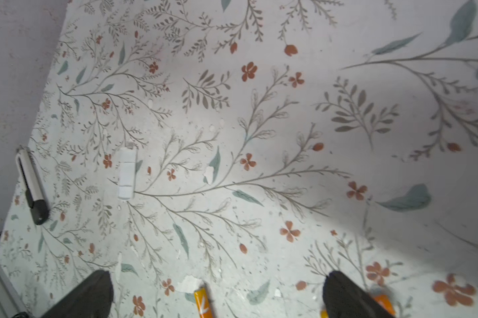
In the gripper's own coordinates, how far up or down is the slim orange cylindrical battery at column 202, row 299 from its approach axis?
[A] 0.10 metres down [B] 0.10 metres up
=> [A]
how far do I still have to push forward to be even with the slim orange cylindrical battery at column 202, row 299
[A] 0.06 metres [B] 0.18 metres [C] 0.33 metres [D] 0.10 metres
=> [A]
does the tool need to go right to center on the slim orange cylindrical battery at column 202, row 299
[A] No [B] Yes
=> [A]
